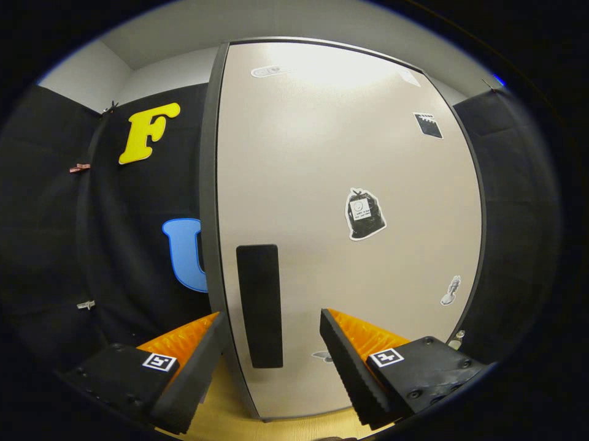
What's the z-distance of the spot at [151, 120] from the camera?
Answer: 552 mm
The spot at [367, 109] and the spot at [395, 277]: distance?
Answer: 207 mm
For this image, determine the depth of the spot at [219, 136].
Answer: 166 mm
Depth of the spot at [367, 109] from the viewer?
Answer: 181 mm
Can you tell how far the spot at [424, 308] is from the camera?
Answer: 184 mm
